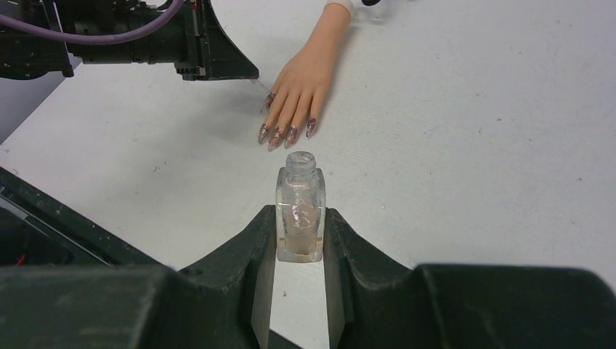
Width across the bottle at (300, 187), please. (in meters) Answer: Around 0.020 m.
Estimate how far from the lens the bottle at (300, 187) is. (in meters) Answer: Around 0.124 m.
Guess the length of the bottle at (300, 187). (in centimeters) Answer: Around 4.6 cm.
